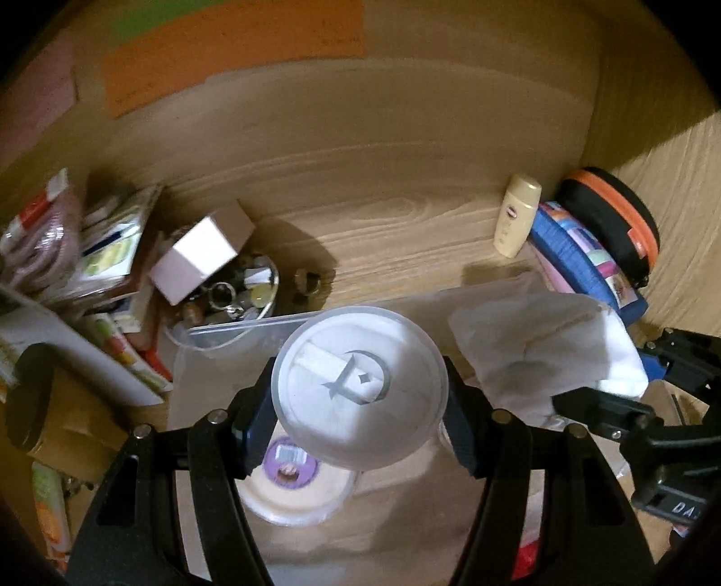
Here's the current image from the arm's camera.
Of the surface at (510, 181) and the surface at (169, 280), the more remote from the camera is the surface at (510, 181).
distance from the surface at (466, 80) to the surface at (555, 436) is roughly 26.1 cm
Along the camera's viewing axis, the surface at (243, 497) is 9.8 cm out.
The distance between the lens and the surface at (278, 122) is 17.7 cm.
Measured point to point, the surface at (278, 122) and the surface at (405, 336) are 18.3 cm apart.
distance from the surface at (510, 181) to the surface at (243, 497) is roughly 35.6 cm
Seen from the camera, the surface at (466, 80) lies at a depth of 17.9 cm.
